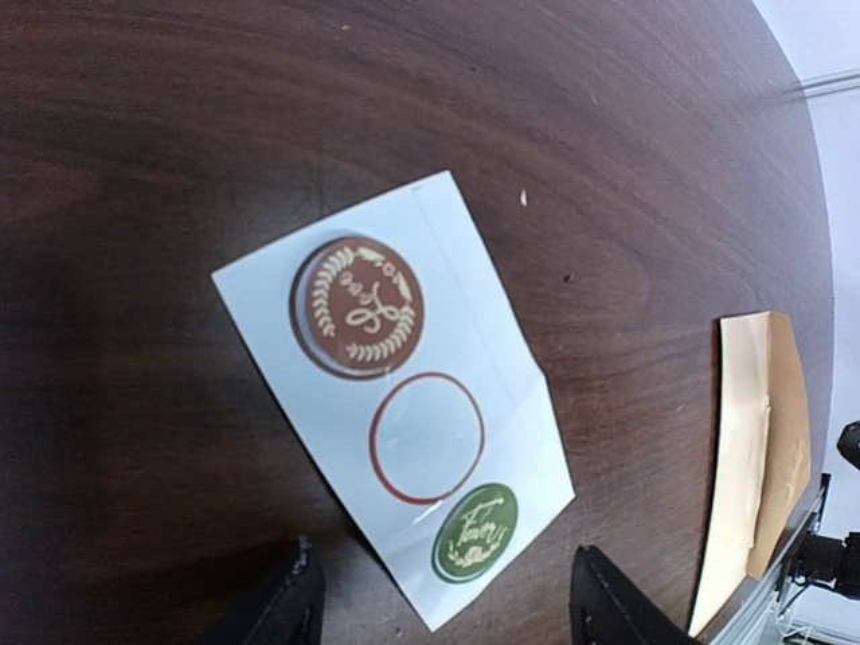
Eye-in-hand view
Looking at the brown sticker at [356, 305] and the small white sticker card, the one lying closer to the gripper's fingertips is the small white sticker card.
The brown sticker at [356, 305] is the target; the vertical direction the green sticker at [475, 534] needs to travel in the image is up.
